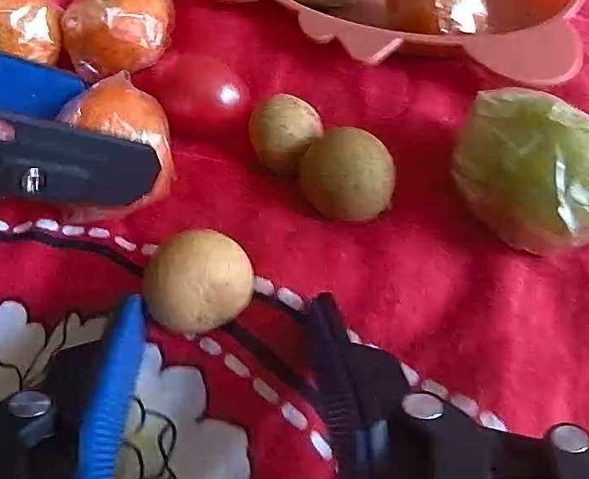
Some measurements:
Question: Find a longan. Give the pixel, then the depth in millimetres.
Answer: 200,281, 118 mm

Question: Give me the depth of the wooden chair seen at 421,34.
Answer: I can't tell, because I don't see any wooden chair.

